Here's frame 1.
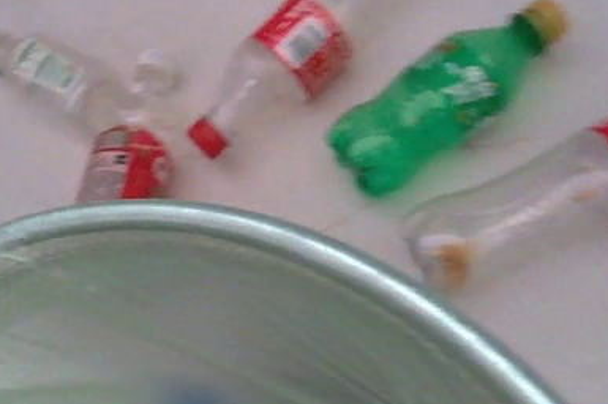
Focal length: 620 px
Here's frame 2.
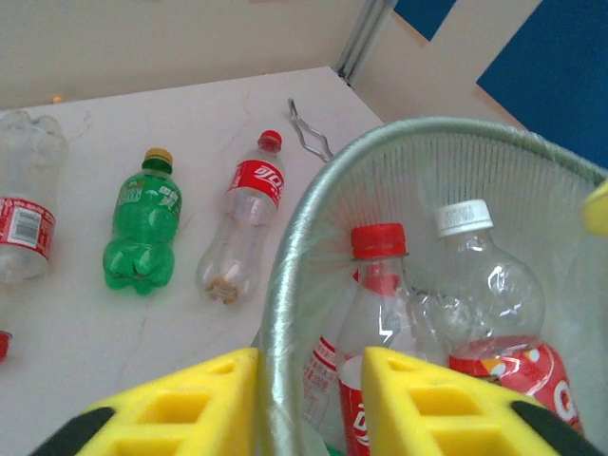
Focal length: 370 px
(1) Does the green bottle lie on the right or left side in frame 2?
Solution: left
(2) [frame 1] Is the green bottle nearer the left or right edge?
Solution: right
